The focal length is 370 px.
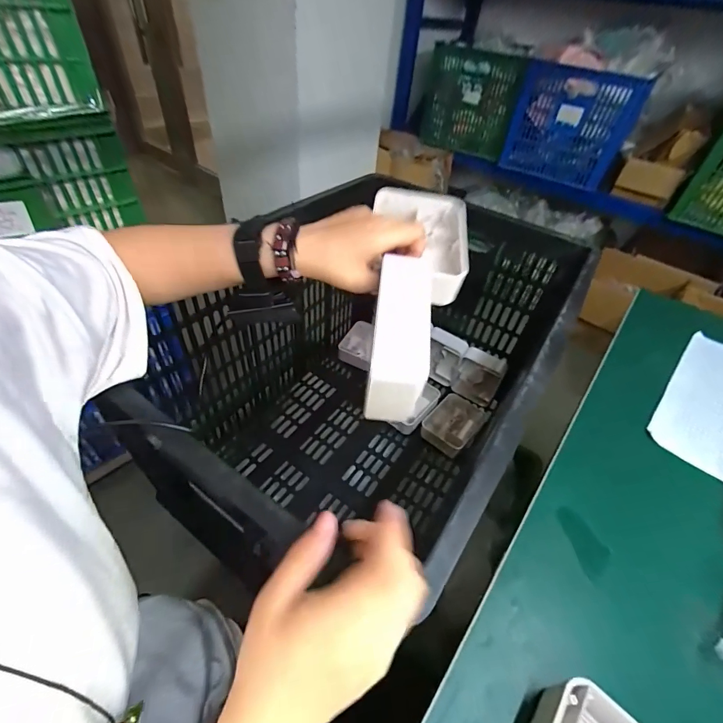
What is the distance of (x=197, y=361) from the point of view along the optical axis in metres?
0.589

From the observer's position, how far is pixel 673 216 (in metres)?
1.459

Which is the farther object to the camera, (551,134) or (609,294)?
(551,134)

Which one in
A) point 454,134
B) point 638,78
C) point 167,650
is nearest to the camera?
point 167,650

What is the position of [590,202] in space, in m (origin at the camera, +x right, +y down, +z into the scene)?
(1.013, -0.701, 1.623)

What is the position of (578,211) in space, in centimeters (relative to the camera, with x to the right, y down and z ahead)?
(99.8, -69.0, 169.0)

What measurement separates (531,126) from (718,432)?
5.274ft

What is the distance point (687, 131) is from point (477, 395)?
139.8 centimetres

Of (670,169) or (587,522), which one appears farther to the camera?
(670,169)

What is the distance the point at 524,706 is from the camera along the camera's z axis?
27.2cm

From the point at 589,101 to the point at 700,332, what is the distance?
1333mm

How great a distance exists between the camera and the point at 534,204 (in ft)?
5.825

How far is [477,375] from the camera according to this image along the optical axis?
853 mm

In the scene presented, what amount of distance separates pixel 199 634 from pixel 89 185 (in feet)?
2.386

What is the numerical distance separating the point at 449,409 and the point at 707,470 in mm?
458

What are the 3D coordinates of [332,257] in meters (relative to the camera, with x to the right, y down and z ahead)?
(-0.024, -0.087, 0.308)

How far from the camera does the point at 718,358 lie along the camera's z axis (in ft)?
1.853

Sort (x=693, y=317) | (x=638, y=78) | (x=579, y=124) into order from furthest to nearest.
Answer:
(x=579, y=124)
(x=638, y=78)
(x=693, y=317)

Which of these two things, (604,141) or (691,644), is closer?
(691,644)

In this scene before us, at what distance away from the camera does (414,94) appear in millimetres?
1988

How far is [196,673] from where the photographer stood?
349 mm

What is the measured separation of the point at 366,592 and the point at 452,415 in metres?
0.674

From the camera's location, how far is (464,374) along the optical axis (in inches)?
33.95
